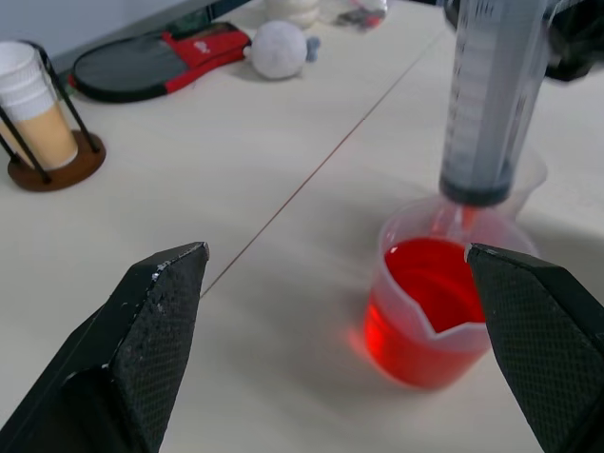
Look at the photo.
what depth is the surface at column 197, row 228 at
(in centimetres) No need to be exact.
The estimated depth of the surface at column 197, row 228 from the camera is 36 cm.
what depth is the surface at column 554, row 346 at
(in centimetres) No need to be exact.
The estimated depth of the surface at column 554, row 346 from the camera is 7 cm.
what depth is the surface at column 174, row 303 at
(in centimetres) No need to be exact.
The estimated depth of the surface at column 174, row 303 from the camera is 8 cm.
